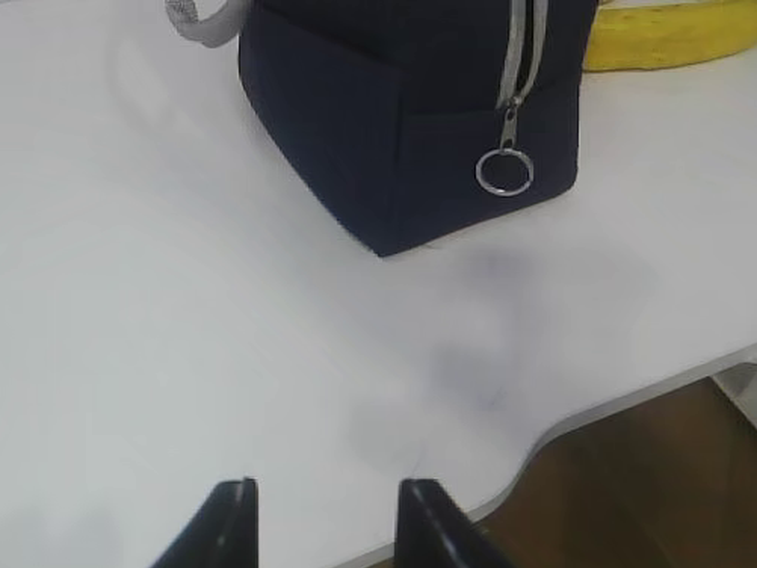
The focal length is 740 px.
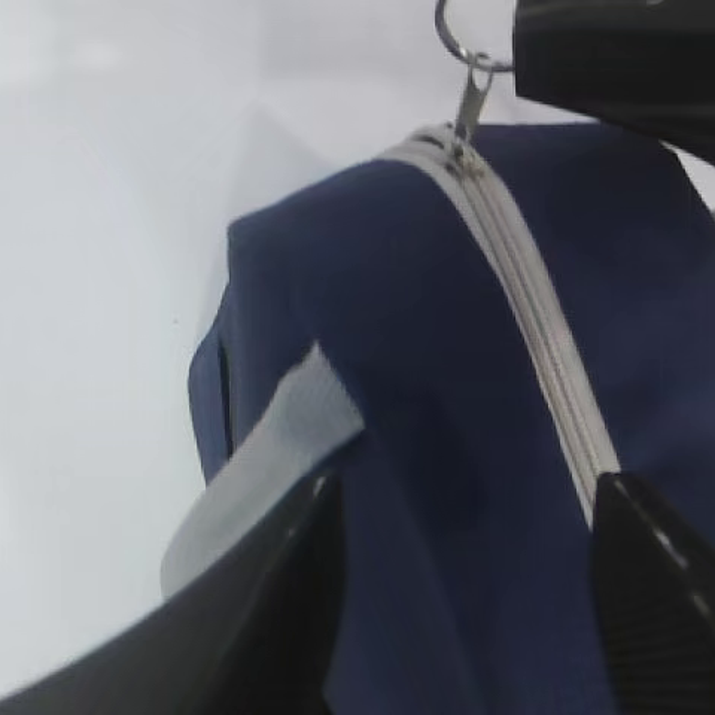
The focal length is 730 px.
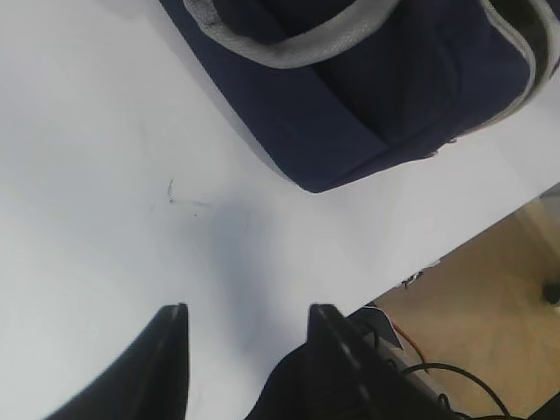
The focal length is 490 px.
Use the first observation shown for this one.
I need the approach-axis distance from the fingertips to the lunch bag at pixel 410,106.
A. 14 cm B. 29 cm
B
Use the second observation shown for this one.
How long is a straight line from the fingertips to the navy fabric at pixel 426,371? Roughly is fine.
4 cm
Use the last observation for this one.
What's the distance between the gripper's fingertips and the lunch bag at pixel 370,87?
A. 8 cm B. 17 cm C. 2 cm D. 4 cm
B
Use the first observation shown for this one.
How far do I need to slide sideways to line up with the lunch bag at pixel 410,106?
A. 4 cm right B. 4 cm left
A
